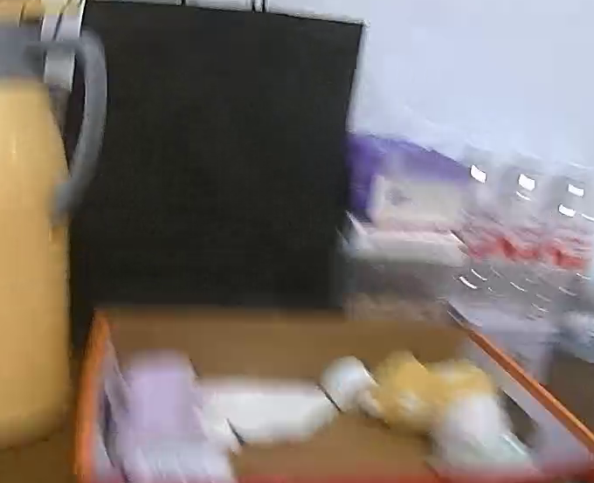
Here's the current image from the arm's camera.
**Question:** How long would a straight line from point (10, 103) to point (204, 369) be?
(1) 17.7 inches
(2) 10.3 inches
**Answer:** 2

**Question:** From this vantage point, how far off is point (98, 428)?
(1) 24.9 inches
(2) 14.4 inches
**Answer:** 2

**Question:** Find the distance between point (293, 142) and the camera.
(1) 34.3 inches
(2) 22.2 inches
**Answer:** 2

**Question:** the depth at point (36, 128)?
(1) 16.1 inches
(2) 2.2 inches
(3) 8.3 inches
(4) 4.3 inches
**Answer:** 1

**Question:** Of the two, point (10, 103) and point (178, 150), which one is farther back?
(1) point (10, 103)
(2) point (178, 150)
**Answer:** 2

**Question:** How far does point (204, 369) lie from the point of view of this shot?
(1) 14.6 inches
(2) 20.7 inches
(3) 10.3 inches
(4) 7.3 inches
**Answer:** 2

